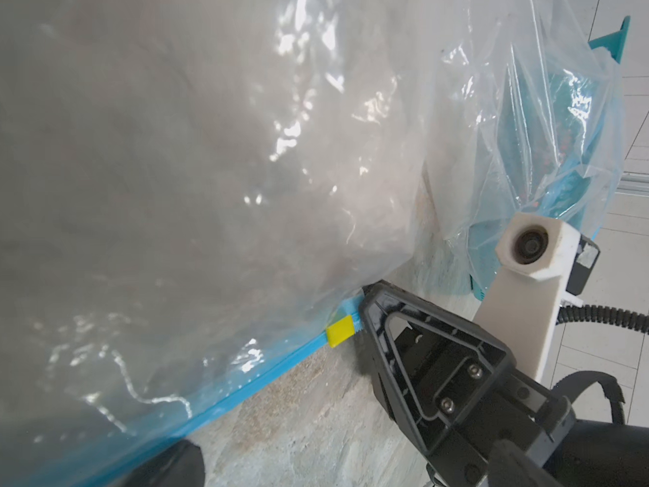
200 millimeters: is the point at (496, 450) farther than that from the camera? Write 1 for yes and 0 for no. 0
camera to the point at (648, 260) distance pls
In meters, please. 0.629 meters.
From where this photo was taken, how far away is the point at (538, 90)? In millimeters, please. 223 millimeters.
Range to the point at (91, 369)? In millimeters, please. 73 millimeters.
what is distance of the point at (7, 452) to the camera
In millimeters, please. 64 millimeters.
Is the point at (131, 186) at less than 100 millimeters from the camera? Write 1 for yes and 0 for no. 1
